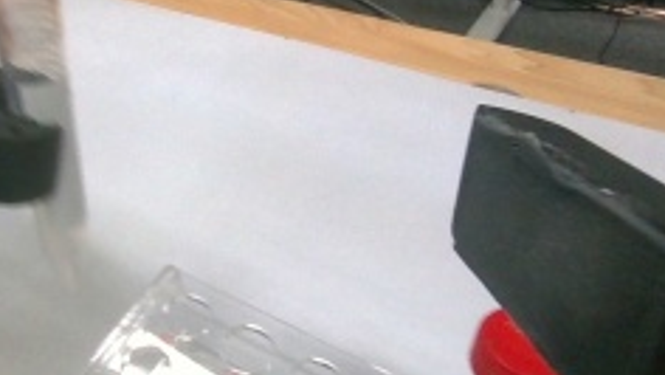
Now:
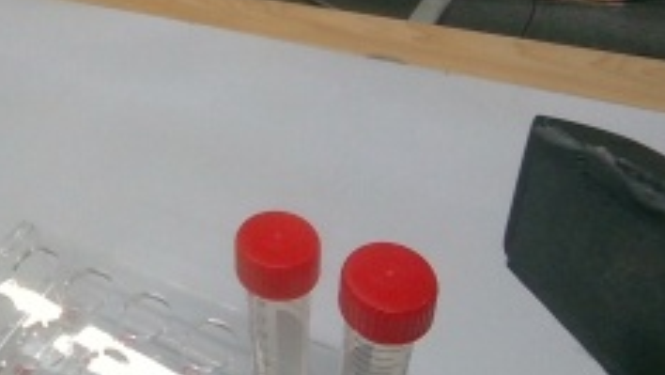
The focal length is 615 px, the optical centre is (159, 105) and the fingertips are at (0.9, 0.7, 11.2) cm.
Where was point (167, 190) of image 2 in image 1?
[278, 221]
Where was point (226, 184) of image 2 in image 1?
[340, 219]
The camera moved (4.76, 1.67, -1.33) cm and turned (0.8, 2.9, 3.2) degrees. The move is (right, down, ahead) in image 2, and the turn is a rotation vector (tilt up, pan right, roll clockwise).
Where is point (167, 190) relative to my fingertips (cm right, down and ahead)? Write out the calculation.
Same point in image 1: (278, 221)
Lens distortion: small
With the camera's turn undone = (278, 221) rotated by (-0.8, -2.9, -3.2) degrees = (253, 223)
Parallax in x = 253 - 167 = 86 px
Pixels from centre = 253 - 159 = 94 px
Depth = (focal length * move right - pixels from centre * move ahead) / parallax = (615 * 4.76 - 94 * (-1.33)) / 86 = (2927.4 - (-125.02)) / 86 = 3052.42 / 86 = 35.5 cm
Right of the camera = (x - centre x) * depth / focal length = (167 - 159) * 35.5 / 615 = 0.5 cm
Down from the camera = (y - centre y) * depth / focal length = (190 - 105) * 35.5 / 615 = 4.9 cm
Offset = (right, down, depth) - fingertips = (0.5, 4.9, 35.5) - (0.9, 0.7, 11.2) = (-0.4, 4.2, 24.3) cm
Is that point where the fingertips would close? no
